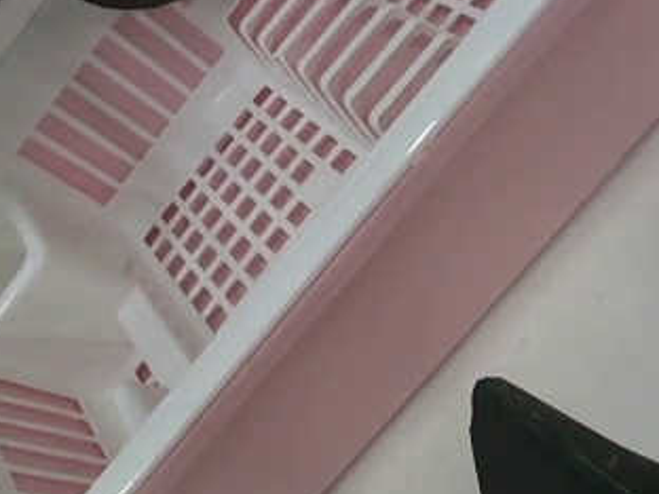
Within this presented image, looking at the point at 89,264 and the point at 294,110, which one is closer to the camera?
the point at 89,264

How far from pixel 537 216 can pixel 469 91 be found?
0.111 metres

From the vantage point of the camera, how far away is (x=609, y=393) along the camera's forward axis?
1.198 ft

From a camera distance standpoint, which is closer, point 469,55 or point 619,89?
point 469,55

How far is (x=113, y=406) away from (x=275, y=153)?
18.7cm

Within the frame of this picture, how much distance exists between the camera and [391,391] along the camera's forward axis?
38.9cm

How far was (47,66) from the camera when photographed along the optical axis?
503mm

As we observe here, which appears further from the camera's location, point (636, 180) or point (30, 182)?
point (30, 182)

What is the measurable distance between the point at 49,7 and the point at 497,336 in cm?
31.8

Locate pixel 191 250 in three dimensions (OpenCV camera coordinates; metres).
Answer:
(-0.089, 0.002, 0.529)

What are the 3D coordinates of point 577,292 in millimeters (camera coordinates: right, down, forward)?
(113, 21, 393)

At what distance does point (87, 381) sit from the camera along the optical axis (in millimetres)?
504

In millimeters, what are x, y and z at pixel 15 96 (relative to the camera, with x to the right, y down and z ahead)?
(-192, -92, 501)

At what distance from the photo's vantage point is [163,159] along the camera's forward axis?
566mm

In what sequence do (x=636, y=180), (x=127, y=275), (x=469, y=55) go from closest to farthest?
(x=469, y=55), (x=636, y=180), (x=127, y=275)

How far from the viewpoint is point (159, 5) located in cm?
48.1

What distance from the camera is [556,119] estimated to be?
341 mm

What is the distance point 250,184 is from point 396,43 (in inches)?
4.90

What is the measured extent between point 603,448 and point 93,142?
0.481 metres

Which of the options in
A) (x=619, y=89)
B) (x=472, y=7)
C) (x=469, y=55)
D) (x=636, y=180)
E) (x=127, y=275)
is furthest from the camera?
(x=127, y=275)

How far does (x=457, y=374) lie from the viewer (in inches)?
16.06

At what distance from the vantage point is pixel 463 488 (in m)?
0.382

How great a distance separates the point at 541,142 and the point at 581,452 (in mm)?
253
